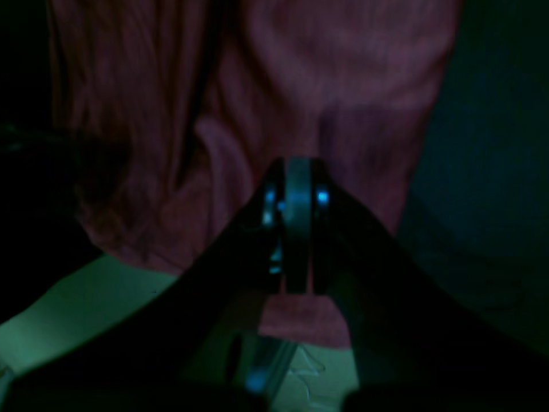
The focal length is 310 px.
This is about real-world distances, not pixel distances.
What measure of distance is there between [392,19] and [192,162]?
0.120m

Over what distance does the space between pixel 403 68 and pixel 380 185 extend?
0.152ft

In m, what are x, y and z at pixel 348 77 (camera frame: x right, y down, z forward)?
(0.028, -0.049, 0.117)

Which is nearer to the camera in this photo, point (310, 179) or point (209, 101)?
point (310, 179)

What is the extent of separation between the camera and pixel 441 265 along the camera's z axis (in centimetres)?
15.8

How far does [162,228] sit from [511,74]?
19.3cm

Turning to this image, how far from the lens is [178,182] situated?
0.608 ft

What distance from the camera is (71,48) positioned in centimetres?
18.0

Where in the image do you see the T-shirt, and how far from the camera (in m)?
(336, 86), 0.120 m

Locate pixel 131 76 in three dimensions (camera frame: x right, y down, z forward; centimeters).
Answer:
(-7.5, -6.8, 17.2)

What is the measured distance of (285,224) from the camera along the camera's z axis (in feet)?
0.291

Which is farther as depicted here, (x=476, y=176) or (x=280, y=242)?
(x=476, y=176)

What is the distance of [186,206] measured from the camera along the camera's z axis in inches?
7.38

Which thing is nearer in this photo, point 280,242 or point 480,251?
point 280,242

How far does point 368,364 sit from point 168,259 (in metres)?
0.158

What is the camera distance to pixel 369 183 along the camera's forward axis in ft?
0.434

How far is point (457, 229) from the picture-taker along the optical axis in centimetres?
14.6

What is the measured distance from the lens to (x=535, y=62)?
0.109 m
